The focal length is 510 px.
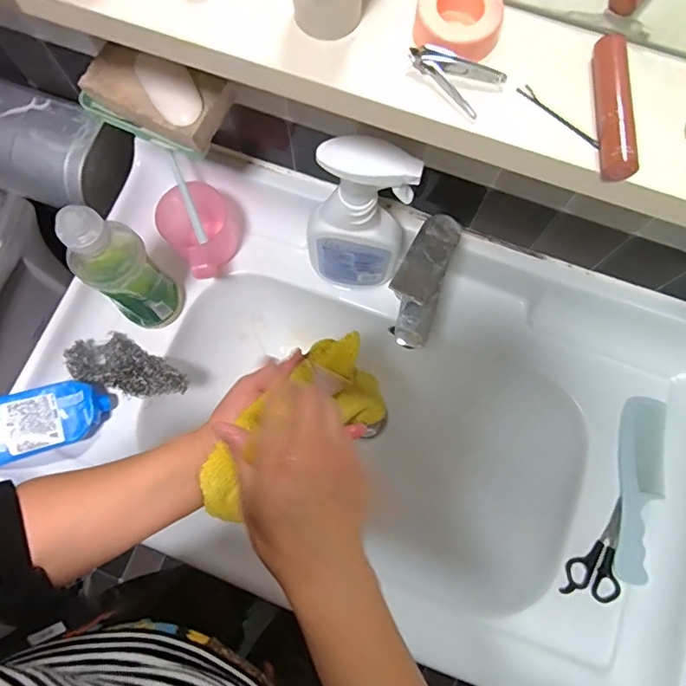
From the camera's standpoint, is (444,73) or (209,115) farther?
(209,115)

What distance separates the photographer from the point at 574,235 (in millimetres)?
560

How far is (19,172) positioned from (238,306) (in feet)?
1.126

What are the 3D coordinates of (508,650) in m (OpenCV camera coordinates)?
(0.186, 0.347, 0.572)

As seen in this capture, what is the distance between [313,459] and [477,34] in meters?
0.278

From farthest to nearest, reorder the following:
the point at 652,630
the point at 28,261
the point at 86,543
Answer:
the point at 28,261 > the point at 652,630 > the point at 86,543

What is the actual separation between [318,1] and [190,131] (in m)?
0.213

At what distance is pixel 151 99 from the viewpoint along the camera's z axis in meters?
0.476

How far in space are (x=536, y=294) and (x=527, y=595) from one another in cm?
36.6

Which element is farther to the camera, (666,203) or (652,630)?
(652,630)

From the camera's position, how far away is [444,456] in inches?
28.26

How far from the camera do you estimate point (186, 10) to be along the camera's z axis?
12.80 inches

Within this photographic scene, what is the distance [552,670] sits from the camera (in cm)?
55.8

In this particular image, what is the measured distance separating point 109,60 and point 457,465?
24.67 inches

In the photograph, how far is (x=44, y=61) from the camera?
67.2 cm

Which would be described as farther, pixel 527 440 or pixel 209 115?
pixel 527 440

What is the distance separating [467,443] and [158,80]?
57.3 centimetres

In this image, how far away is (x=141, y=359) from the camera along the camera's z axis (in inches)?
25.60

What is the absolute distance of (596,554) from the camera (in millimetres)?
596

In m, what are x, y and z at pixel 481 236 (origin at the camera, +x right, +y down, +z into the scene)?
(0.169, -0.131, 0.620)

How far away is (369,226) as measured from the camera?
1.750 feet

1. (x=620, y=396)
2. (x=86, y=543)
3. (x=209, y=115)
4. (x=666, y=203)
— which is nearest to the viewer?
(x=666, y=203)

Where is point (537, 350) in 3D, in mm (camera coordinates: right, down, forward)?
(260, 10, 679)
